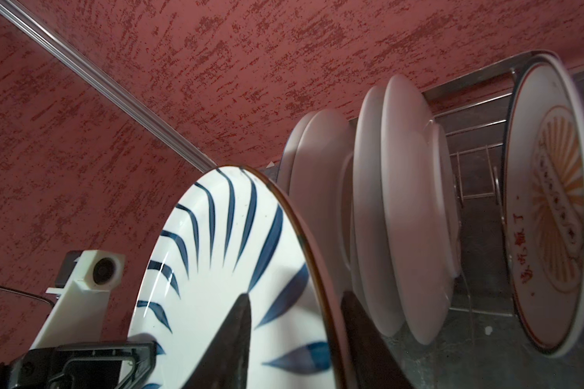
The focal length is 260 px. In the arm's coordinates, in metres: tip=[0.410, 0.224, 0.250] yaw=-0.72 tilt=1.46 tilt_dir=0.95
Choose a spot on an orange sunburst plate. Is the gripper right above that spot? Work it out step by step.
Orange sunburst plate: at (549, 216)
Spot straight below the gripper: (298, 314)
Gap right in the image ≈ 0.112 m
Gap up in the image ≈ 0.078 m
Image right, in the arm's axes = (cos(yaw), sin(yaw)) = (cos(-0.72), sin(-0.72)) = (0.752, -0.659)
Image up, in the arm's axes = (-sin(yaw), cos(yaw)) = (0.659, 0.752)
Move = gap right · image right + gap up · image up = 0.112 · (0.752, -0.659) + 0.078 · (0.659, 0.752) = (0.136, -0.015) m
New position = tip + move = (0.410, 0.224) + (0.136, -0.015) = (0.546, 0.209) m
Length of the move = √(0.136² + (-0.015)²) = 0.137 m
Lined up (within 0.02 m)? 0.137 ≥ 0.02, so no
